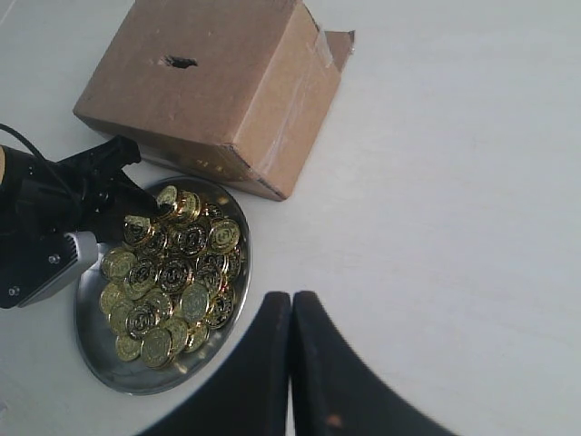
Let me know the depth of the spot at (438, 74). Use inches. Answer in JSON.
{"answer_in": 15.9}

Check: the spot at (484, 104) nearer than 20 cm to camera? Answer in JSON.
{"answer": false}

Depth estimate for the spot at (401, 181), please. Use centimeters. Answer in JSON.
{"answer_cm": 37.8}

